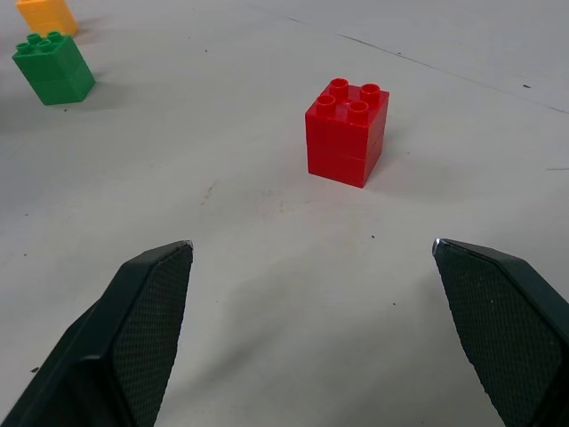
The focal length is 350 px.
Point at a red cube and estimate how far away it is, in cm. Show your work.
Pixel: (347, 117)
Edges: (335, 180), (351, 85)
Size in pixels = sqrt((351 - 335)**2 + (180 - 85)**2) = 96 px
Physical size ~ 4.5 cm
Distance = focal length * physical size / size in pixels = 350 * 4.5 / 96 = 16.4 cm
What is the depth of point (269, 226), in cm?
15.8
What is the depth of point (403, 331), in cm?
11.4
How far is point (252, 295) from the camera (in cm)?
13.3
